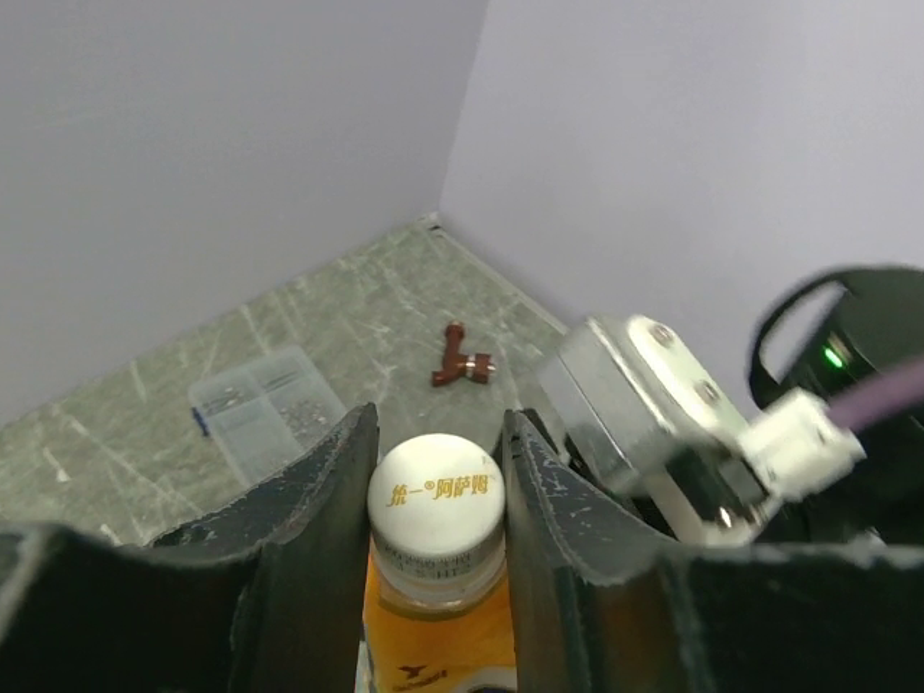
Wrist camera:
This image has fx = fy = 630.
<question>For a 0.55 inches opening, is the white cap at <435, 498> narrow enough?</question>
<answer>no</answer>
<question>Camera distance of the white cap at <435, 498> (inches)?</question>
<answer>4.8</answer>
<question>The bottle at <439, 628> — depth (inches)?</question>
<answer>5.3</answer>
